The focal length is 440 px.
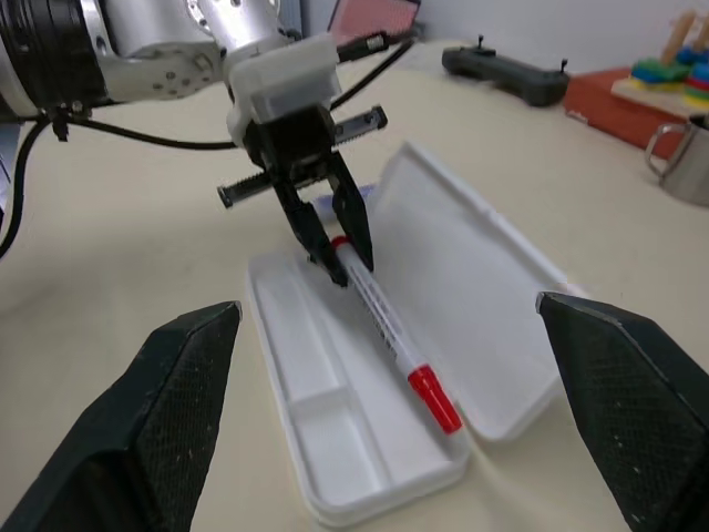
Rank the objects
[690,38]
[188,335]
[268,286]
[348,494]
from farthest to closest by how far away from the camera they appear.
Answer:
[690,38] > [268,286] > [348,494] > [188,335]

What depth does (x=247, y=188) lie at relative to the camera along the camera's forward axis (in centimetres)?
28.1

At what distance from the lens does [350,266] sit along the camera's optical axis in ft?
0.905

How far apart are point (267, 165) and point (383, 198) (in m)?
0.088

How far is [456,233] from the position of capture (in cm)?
26.0

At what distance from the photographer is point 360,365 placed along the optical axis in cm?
27.2

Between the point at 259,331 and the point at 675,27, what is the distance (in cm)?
57.6

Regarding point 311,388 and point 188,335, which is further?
point 311,388

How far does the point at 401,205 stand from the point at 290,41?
12.1cm

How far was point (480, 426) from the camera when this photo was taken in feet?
0.770

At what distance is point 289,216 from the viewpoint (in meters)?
0.278

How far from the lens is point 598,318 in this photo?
0.258 feet

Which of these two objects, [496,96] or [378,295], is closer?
[378,295]

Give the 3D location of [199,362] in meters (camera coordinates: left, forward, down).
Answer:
(0.026, 0.077, 0.017)

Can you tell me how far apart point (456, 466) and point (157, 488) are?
0.199 metres

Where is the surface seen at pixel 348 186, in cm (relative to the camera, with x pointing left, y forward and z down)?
(0.0, 28.3, -5.1)

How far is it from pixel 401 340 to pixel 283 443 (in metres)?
0.086

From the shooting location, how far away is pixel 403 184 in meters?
0.297

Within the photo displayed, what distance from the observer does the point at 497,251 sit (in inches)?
9.34

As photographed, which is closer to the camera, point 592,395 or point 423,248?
point 592,395

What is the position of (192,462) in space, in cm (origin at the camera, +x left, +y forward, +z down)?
(2.6, 7.1, 3.2)

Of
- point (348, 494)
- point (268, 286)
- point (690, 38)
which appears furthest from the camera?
point (690, 38)

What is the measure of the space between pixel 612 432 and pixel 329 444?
18.6 centimetres
